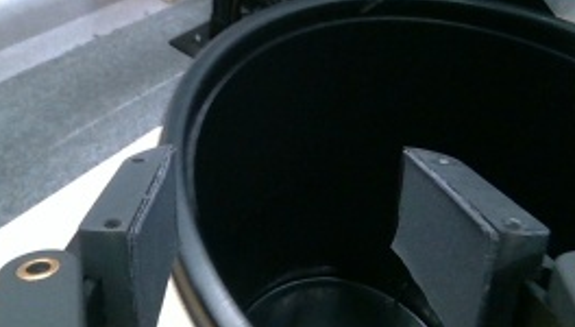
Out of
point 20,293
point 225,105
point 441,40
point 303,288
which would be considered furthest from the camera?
point 303,288

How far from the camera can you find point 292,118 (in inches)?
10.38

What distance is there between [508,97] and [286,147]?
129mm

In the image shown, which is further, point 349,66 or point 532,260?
point 349,66

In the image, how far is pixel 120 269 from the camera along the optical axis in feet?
0.225

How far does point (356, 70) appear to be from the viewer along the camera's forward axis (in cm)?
27.2

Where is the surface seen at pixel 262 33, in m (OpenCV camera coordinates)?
(-0.013, -0.063, 0.228)

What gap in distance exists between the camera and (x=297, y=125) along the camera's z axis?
0.268 meters

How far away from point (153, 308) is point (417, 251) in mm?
52

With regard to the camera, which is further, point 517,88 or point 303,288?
point 303,288

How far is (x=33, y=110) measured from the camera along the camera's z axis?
56.69 inches

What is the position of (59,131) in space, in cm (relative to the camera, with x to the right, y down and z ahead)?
(-70.1, -9.7, 139.2)

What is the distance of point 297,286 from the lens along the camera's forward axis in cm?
31.7

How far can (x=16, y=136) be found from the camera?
1.355m

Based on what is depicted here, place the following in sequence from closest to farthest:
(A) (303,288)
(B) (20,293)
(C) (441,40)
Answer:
(B) (20,293)
(C) (441,40)
(A) (303,288)

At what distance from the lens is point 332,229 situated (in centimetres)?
31.2

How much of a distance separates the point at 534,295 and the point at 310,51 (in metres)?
0.200

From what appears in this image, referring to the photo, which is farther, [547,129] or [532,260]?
[547,129]

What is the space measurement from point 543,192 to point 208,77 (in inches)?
8.12

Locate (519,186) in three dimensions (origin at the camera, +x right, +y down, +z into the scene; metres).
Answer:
(0.135, 0.013, 0.291)

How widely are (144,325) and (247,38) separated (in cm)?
16.8

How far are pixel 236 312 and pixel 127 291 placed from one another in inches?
2.33

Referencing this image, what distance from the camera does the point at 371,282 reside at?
32.6 centimetres
